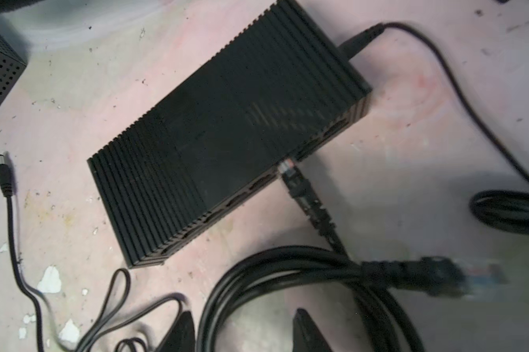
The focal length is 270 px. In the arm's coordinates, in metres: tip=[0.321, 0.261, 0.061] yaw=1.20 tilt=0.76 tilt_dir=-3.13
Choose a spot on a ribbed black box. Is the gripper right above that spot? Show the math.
Ribbed black box: at (277, 93)
Where the gripper would land: (263, 299)
Gap right in the picture ~ 0.013 m
Gap up in the picture ~ 0.091 m
Picture right, in the arm's axes = (cos(yaw), sin(yaw)) = (cos(1.20), sin(1.20)) = (0.362, 0.932)
Picture up, in the arm's axes = (-sin(yaw), cos(yaw)) = (-0.932, 0.362)
Move = gap right * picture right + gap up * picture up = 0.013 * (0.362, 0.932) + 0.091 * (-0.932, 0.362) = (-0.080, 0.045) m
New position = tip + move = (0.321, 0.261) + (-0.080, 0.045) = (0.241, 0.306) m
Distance to move = sqrt((-0.080)**2 + 0.045**2) = 0.092 m
Lined up (within 0.02 m)? 0.092 >= 0.02, so no
